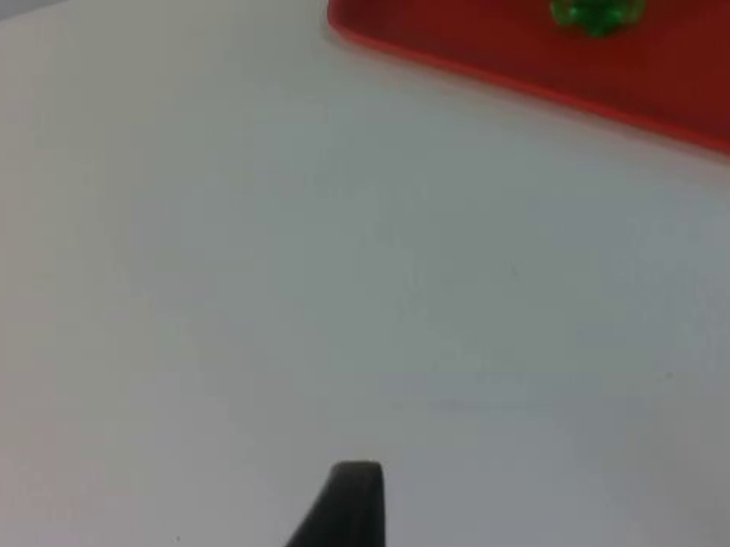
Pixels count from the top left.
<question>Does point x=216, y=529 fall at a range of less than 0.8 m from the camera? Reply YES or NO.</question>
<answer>YES.</answer>
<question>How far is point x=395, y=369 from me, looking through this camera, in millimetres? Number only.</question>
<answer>473</answer>
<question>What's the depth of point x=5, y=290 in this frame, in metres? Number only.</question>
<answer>0.543</answer>
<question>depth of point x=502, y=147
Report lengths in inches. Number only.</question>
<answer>22.1</answer>
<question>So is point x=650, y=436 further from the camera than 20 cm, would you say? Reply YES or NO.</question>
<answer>YES.</answer>
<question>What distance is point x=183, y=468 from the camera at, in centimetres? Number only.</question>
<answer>45.5</answer>
